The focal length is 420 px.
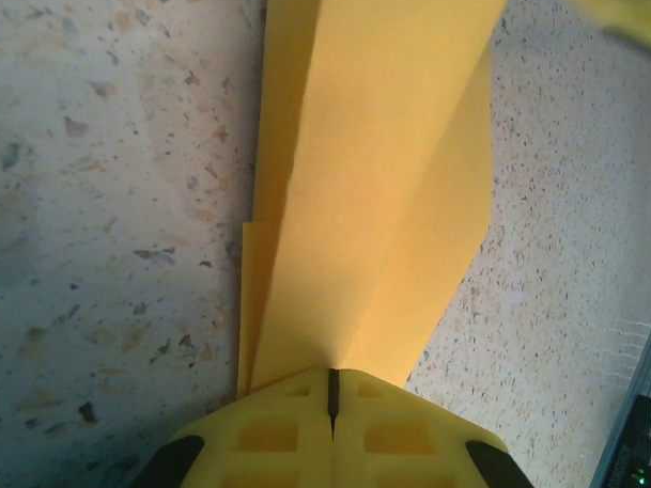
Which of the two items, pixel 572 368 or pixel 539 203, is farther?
pixel 572 368

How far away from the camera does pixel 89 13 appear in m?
0.060

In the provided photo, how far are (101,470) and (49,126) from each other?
0.053 metres

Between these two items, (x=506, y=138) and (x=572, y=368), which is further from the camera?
(x=572, y=368)

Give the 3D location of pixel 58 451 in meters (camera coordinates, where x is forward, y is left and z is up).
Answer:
(0.061, 0.039, -0.031)

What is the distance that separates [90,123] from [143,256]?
2.2 cm

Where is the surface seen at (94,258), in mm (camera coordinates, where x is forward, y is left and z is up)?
(63, 35, -2)

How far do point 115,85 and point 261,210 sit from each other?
1.22 inches

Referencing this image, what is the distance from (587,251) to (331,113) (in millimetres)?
233

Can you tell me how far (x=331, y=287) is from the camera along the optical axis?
0.086 meters

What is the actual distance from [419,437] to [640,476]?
366 millimetres

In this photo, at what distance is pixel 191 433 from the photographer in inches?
2.54

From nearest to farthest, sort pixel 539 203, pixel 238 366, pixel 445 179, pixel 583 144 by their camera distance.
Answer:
pixel 238 366, pixel 445 179, pixel 539 203, pixel 583 144

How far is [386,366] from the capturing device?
11.3cm

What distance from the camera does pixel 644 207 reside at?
1.161 feet

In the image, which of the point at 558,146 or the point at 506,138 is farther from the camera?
the point at 558,146

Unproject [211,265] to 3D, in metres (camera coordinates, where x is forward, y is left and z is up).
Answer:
(0.077, 0.021, -0.004)

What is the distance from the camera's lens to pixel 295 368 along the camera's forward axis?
8.8cm

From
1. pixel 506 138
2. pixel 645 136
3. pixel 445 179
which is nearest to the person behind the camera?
pixel 445 179

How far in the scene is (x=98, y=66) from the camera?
0.203 ft

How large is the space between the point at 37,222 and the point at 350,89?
0.169ft

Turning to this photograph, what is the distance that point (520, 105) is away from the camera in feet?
0.544

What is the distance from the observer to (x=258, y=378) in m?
0.083
